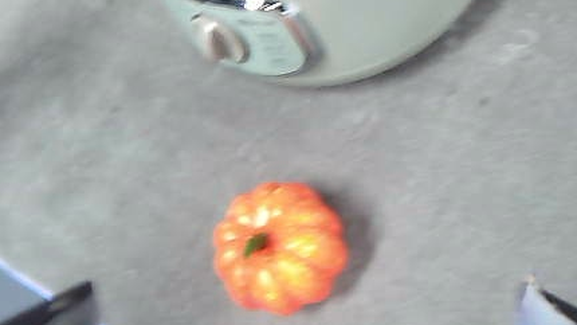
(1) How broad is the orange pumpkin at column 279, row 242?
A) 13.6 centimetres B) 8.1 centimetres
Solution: B
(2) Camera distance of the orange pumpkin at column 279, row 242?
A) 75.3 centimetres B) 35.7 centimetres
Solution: B
